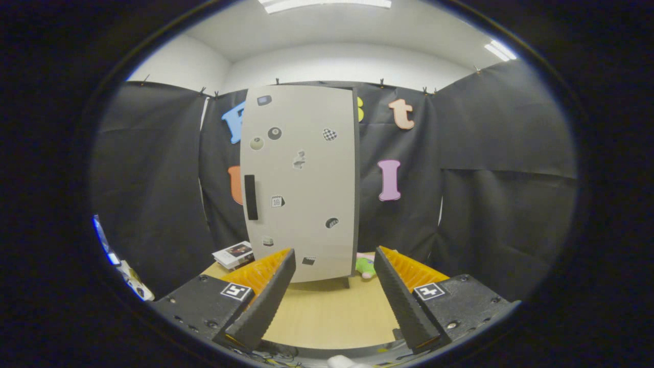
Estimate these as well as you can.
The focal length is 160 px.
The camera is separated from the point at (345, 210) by 53.1 cm.
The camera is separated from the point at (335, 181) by 51.3 cm.
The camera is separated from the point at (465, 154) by 73.0 cm.
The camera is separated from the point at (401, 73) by 95.9 cm.
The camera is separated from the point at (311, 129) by 47.3 cm.
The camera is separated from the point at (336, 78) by 99.4 cm.
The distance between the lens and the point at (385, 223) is 109.8 cm.
